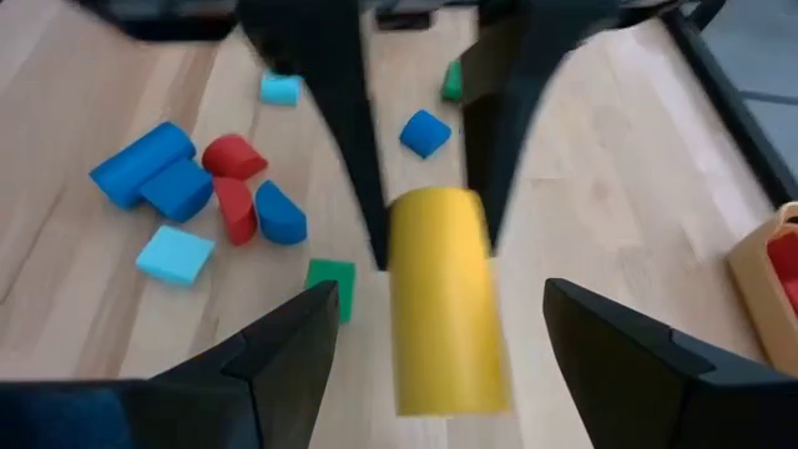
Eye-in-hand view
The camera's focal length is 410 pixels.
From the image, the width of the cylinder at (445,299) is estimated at three centimetres.
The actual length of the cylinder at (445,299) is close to six centimetres.
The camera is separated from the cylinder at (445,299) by ten centimetres.
